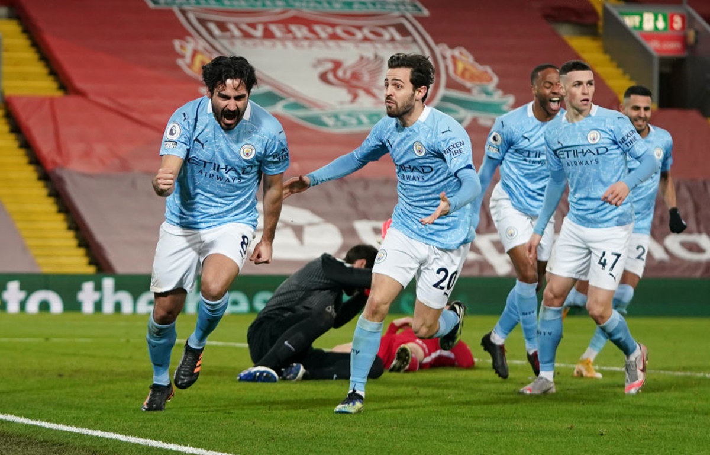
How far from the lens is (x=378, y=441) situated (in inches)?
484

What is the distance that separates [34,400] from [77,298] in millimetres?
21543

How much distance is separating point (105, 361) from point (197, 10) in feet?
104

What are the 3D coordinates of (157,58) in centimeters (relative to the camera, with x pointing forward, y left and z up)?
(5025, 415, 354)

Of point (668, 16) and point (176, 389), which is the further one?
point (668, 16)

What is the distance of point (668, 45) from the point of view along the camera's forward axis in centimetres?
5862

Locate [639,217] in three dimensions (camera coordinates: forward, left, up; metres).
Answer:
(22.36, -2.66, 0.10)

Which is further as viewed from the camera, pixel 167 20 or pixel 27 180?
pixel 167 20

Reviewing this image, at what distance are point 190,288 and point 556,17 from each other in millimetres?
44738

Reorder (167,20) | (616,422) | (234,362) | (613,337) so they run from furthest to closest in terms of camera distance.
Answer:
(167,20) → (234,362) → (613,337) → (616,422)

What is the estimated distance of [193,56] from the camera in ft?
166

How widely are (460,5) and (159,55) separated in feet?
32.1

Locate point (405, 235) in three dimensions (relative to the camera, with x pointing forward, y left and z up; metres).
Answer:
(15.51, -0.33, -0.05)

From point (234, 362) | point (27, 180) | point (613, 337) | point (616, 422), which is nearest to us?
point (616, 422)

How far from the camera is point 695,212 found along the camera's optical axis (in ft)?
155

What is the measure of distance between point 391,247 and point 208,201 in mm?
1272

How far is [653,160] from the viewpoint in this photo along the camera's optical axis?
16.3 meters

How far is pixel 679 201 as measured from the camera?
47.1 meters

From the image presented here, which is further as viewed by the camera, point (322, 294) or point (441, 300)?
point (322, 294)

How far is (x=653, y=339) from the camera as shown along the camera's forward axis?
29.8 metres

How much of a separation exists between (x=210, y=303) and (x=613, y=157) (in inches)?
137

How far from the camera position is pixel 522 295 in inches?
765

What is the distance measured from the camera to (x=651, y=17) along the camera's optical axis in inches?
2325
